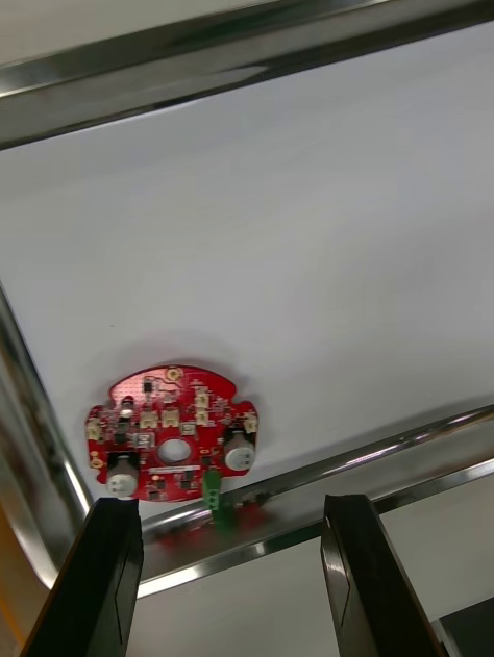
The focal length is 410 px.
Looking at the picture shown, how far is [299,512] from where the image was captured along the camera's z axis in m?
0.230

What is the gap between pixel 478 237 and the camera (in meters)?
0.233

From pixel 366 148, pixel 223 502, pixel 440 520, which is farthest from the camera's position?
pixel 440 520

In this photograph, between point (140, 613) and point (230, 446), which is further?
point (140, 613)

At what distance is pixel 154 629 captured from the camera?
263mm

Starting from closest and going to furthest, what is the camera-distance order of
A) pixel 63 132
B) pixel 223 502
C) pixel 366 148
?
pixel 63 132 < pixel 366 148 < pixel 223 502

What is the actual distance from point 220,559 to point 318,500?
6.2 cm

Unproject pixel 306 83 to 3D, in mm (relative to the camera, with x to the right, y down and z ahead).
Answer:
(29, -120, 197)

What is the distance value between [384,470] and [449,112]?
0.200 metres

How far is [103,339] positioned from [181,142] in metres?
0.107

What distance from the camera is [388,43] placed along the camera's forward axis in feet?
0.644

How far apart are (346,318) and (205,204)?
0.099 metres

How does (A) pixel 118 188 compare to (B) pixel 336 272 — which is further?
(B) pixel 336 272

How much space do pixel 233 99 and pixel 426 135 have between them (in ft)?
0.340

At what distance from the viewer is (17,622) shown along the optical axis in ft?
0.767

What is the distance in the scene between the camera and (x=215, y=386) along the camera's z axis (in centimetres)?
21.3

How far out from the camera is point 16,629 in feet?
0.769

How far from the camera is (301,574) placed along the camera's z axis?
0.272 metres

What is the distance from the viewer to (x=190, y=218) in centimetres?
20.4

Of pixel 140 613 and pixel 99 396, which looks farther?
pixel 140 613

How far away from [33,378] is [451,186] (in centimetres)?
24.6

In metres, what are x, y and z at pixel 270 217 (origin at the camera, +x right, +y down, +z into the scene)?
(0.012, -0.058, 0.211)

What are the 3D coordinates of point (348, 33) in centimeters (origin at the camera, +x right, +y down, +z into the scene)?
(4.8, -13.9, 18.8)
